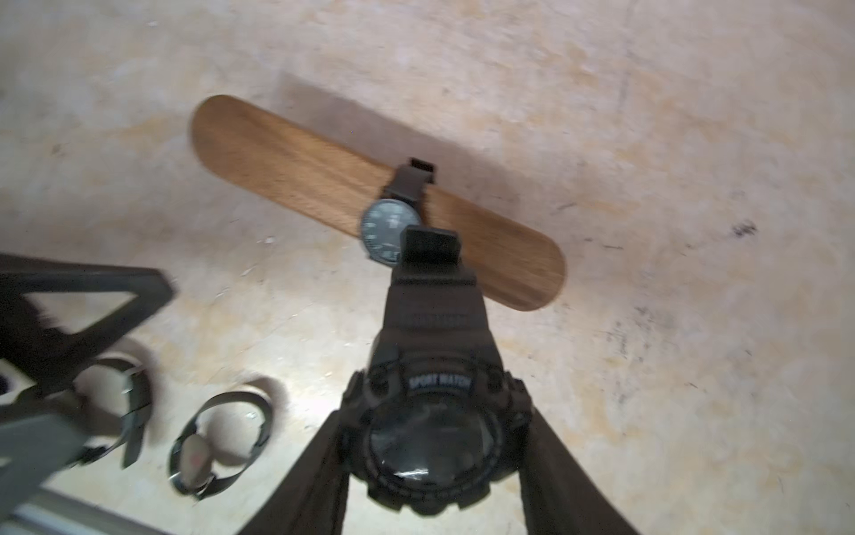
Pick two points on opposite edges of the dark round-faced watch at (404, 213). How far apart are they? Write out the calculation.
Real span ≈ 2.8 cm
Edges: (380, 198), (421, 224)
Span in pixels = √((421 - 380)² + (224 - 198)²) = 49 px
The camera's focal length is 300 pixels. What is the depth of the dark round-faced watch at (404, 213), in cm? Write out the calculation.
Distance from the camera = focal length · real span / span in pixels = 300 · 2.8 / 49 = 17.1 cm
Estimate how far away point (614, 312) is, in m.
0.272
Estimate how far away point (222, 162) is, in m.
0.188
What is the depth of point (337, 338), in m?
0.266
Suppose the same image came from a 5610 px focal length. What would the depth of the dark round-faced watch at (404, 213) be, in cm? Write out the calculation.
Distance from the camera = focal length · real span / span in pixels = 5610 · 2.8 / 49 = 320.6 cm
